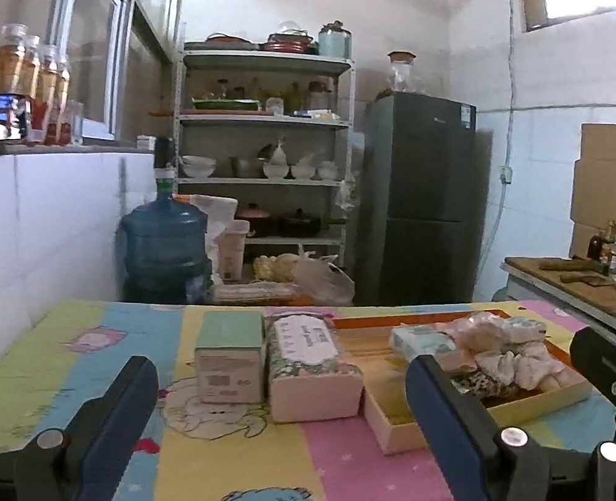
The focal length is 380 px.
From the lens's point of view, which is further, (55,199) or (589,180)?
(589,180)

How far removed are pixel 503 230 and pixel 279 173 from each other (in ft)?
4.57

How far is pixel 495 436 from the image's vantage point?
0.07 m

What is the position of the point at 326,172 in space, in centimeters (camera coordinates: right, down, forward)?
(11.2, -45.4, 217.9)

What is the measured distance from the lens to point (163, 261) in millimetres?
1069

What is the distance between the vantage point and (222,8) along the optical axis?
210.4 centimetres

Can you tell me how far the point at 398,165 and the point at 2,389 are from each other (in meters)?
2.03

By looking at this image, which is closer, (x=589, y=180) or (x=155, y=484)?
(x=155, y=484)

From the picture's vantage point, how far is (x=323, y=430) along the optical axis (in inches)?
12.79

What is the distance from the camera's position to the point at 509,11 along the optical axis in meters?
1.77

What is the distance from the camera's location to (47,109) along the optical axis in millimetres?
499

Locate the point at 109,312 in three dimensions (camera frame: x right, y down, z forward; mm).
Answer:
(-314, 98, 537)

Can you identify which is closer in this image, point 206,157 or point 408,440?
point 408,440

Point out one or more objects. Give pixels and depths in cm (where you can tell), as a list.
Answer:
- tray (552, 397): 32.5 cm
- striped cartoon cloth (238, 474): 26.1 cm
- dark fridge (417, 197): 209.6 cm
- green box (229, 357): 34.2 cm
- shelf rack (263, 160): 213.7 cm
- blue water jug (165, 253)

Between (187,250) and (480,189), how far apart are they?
1.94m

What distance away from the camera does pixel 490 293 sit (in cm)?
220.8

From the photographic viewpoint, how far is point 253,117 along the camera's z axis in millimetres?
2004

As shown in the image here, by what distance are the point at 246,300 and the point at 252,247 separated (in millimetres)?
1071
